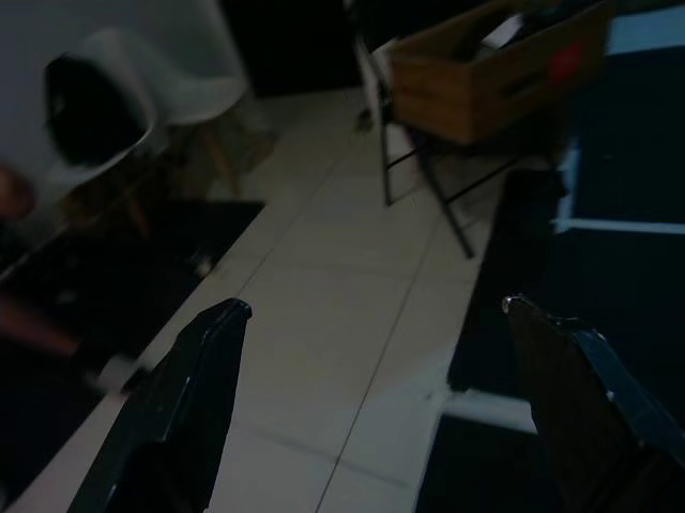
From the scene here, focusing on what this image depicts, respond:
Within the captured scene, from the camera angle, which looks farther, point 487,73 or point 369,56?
point 369,56

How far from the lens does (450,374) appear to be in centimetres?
97.4

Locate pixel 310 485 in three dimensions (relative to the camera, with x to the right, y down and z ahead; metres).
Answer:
(-0.074, 0.478, 0.906)

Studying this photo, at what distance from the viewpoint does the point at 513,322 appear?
4.19 inches

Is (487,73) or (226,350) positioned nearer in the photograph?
(226,350)

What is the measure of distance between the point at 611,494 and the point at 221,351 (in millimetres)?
71

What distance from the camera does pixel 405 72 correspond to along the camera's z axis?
3.280 ft

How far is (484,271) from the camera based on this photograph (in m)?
1.167

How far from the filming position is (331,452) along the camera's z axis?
3.096 ft

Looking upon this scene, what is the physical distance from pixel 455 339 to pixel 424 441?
25.8cm

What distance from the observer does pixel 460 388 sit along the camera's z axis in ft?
3.083

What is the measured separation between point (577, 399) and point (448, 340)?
1.007m

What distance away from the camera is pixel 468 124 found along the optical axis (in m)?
0.915

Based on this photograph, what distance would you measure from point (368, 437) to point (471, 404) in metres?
0.229

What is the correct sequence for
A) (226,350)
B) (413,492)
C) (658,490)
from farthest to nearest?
(413,492) → (226,350) → (658,490)

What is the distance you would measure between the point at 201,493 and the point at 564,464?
0.066 metres

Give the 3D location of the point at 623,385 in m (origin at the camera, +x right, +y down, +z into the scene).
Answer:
(0.045, 0.021, 0.071)

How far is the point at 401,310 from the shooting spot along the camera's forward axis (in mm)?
1166

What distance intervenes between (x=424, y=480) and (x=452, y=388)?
200 millimetres

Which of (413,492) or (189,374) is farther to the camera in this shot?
(413,492)

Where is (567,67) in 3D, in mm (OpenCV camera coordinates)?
(497, -425, 978)

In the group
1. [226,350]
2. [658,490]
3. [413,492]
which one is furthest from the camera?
[413,492]

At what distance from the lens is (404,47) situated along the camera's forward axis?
1.096 metres
